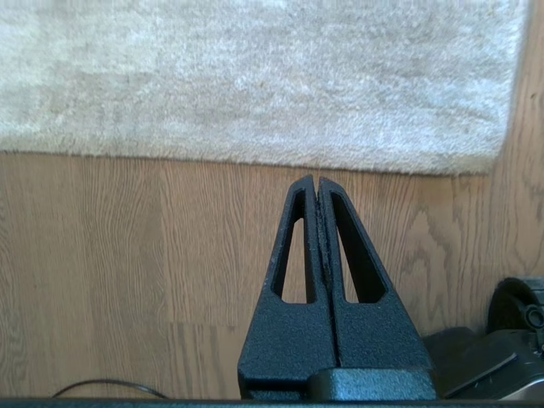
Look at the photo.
depth reading for the spot at x=207, y=273 (cm) = 60
depth reading for the spot at x=228, y=328 (cm) = 62
depth reading for the spot at x=307, y=107 (cm) = 51
depth reading for the spot at x=72, y=54 (cm) = 52
depth reading for the spot at x=64, y=140 (cm) = 55
depth reading for the spot at x=17, y=105 (cm) = 54
distance camera to the spot at x=200, y=360 (cm) = 64
real distance the spot at x=200, y=360 to the spot at x=207, y=273 (cm) = 17
